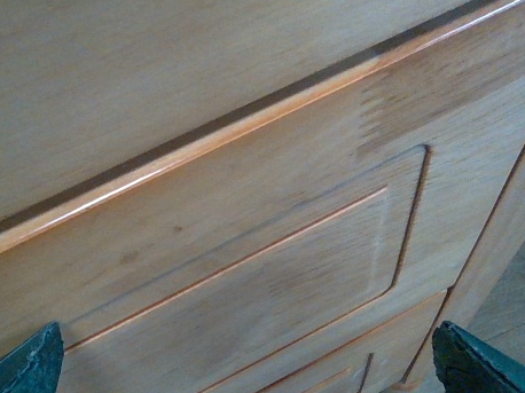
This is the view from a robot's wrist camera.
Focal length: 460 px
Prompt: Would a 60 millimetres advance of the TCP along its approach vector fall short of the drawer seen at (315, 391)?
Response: yes

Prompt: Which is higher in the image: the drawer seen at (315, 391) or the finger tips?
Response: The finger tips are higher in the image.

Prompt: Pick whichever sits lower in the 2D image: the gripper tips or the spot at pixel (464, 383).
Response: The spot at pixel (464, 383) is lower in the 2D image.

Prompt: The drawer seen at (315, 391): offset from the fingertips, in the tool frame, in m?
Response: Move 0.052 metres to the right, 0.122 metres down and 0.086 metres forward.

